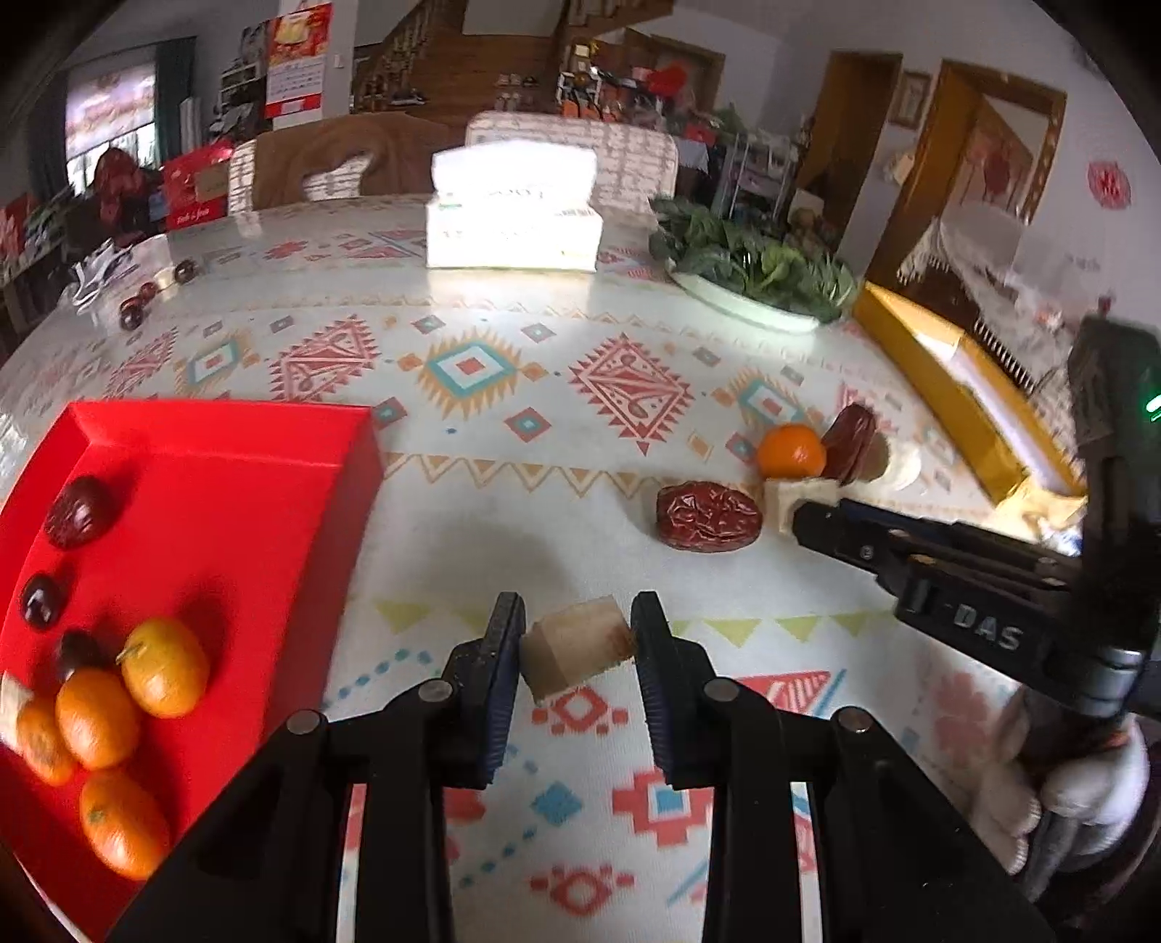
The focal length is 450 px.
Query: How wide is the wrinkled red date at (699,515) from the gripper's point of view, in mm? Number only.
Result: 27
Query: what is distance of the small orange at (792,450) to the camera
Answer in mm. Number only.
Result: 190
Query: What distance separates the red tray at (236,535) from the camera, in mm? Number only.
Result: 143
